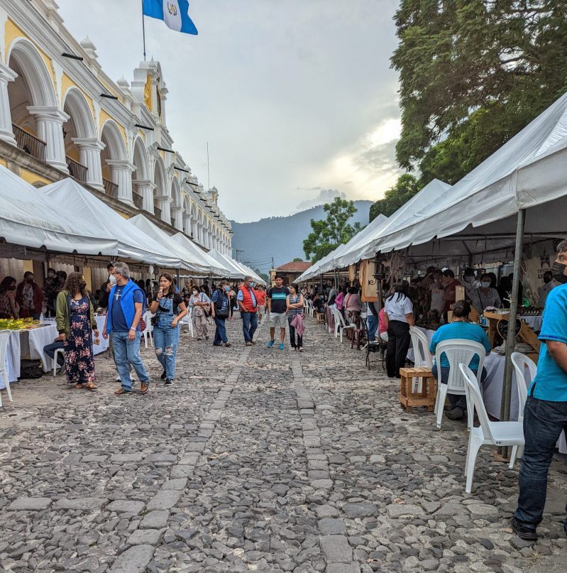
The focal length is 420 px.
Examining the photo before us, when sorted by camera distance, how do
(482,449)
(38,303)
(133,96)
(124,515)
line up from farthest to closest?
(133,96)
(38,303)
(482,449)
(124,515)

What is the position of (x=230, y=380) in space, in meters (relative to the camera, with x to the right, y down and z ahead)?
(-0.88, 1.58, 7.02)

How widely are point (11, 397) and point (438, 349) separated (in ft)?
18.3

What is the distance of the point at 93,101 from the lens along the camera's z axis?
15859mm

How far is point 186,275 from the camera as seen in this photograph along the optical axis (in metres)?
21.5

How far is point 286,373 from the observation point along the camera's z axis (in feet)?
25.2

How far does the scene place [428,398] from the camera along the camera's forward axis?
5.16 meters

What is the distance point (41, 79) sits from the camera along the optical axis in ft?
41.3

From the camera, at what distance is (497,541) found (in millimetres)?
2570

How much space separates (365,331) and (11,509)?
7988 mm

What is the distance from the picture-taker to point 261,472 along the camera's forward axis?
358cm

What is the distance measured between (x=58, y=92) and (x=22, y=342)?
383 inches

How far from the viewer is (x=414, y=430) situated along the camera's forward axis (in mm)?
4543

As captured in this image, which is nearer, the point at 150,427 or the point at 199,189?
the point at 150,427

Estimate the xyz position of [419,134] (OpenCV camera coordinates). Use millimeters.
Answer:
(4199, -4680, 12906)

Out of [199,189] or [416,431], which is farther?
[199,189]

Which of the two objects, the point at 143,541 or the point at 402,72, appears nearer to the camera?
the point at 143,541

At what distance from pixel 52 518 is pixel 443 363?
12.7 ft

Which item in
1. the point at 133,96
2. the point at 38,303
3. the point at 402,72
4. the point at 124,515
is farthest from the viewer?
the point at 133,96

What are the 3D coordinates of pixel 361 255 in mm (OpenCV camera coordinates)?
(1612, -645, 8648)

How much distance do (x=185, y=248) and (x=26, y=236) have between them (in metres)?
11.0

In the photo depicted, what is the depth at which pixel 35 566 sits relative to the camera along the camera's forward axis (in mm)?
2393

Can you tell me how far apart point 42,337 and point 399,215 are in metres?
7.23
